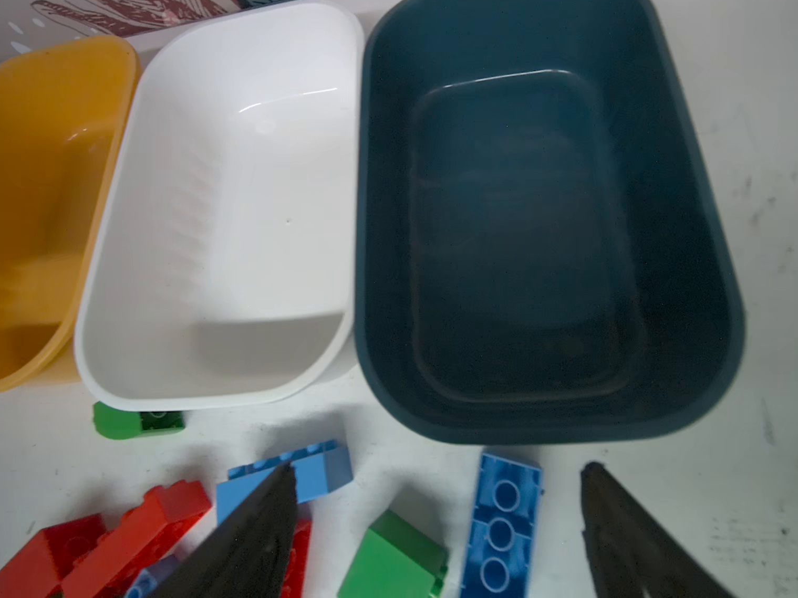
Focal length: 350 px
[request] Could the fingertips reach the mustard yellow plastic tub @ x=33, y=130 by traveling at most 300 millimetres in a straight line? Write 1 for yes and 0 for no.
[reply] 0
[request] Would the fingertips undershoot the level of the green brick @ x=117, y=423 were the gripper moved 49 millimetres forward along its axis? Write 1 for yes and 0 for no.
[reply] 1
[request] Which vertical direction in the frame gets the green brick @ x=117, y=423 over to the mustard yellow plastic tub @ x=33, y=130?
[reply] up
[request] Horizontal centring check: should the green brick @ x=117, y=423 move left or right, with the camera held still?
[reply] right
